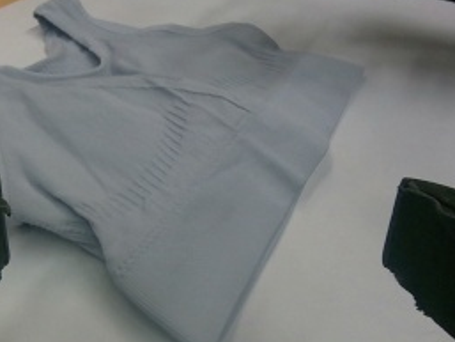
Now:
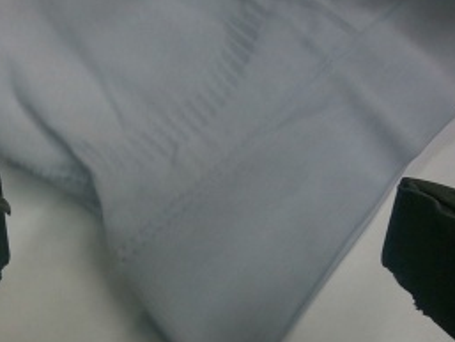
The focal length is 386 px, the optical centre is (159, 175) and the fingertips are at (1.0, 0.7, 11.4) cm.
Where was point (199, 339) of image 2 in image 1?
[180, 319]
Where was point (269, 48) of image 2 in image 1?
[195, 128]
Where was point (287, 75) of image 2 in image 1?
[210, 143]
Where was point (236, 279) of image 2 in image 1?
[197, 280]
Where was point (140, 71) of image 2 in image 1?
[111, 153]
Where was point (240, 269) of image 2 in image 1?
[199, 273]
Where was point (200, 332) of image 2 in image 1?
[180, 314]
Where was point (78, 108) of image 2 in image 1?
[73, 182]
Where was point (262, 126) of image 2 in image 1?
[199, 179]
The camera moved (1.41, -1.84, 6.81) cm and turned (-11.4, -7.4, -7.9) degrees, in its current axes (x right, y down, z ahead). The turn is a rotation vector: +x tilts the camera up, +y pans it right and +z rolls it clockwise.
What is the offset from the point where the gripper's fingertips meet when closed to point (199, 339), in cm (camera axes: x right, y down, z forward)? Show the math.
Same point in image 1: (180, 319)
Lens distortion: small
Corrected for the turn = (180, 319) rotated by (11.4, 7.4, 7.9) degrees = (214, 243)
Disparity in y = 243 - 339 = -96 px
Pixels from centre = 243 - 175 = 68 px
Depth = (focal length * move down - pixels from centre * move ahead) / disparity = (386 * (-1.84) - 68 * 6.81) / (-96) = (-710.24 - 463.08) / (-96) = -1173.32 / (-96) = 12.2 cm
Right of the camera = (x - centre x) * depth / focal length = (199 - 159) * 12.2 / 386 = 1.3 cm
Down from the camera = (y - centre y) * depth / focal length = (339 - 175) * 12.2 / 386 = 5.2 cm
From the fingertips = (right, down, depth) - fingertips = (1.3, 5.2, 12.2) - (1.0, 0.7, 11.4) = (0.3, 4.5, 0.8) cm
Between the fingers? no
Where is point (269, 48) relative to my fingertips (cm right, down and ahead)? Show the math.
Same point in image 1: (195, 128)
Lens distortion: small
Corrected for the turn = (195, 128) rotated by (11.4, 7.4, 7.9) degrees = (261, 55)
Disparity in x = 261 - 269 = -8 px, too small to triangulate
Estimated depth ~ 17.1 cm
Right of the camera = (x - centre x) * depth / focal length = (269 - 159) * 17.1 / 386 = 4.9 cm
Down from the camera = (y - centre y) * depth / focal length = (48 - 175) * 17.1 / 386 = -5.6 cm
From the fingertips = (right, down, depth) - fingertips = (4.9, -5.6, 17.1) - (1.0, 0.7, 11.4) = (3.9, -6.3, 5.7) cm
Between the fingers? no
